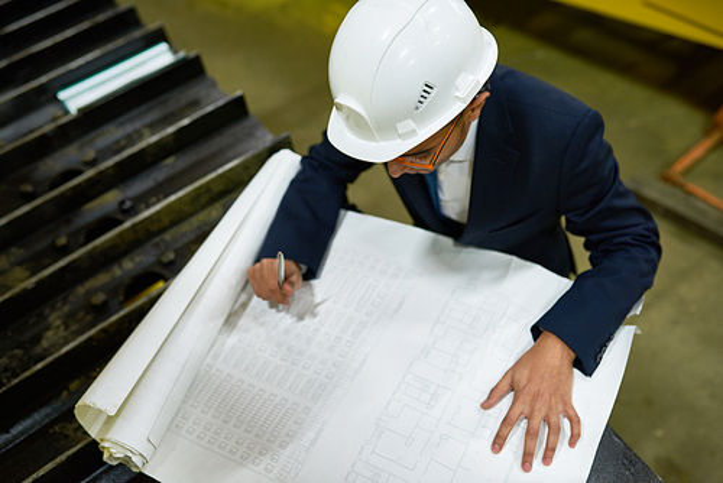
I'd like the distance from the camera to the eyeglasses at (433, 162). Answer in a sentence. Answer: The eyeglasses at (433, 162) have a depth from the camera of 105 cm.
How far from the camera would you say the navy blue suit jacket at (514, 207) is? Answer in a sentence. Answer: In this image, the depth of the navy blue suit jacket at (514, 207) is roughly 117 cm.
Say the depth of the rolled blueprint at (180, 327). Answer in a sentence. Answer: As far as I can tell, the rolled blueprint at (180, 327) is 109 cm from the camera.
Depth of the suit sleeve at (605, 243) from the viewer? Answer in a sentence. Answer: The distance from the camera to the suit sleeve at (605, 243) is 112 cm.
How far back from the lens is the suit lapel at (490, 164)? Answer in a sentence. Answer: The camera is separated from the suit lapel at (490, 164) by 113 cm.
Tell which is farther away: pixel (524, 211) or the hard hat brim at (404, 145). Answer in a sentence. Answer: Of pixel (524, 211) and the hard hat brim at (404, 145), the more remote from the camera is pixel (524, 211).
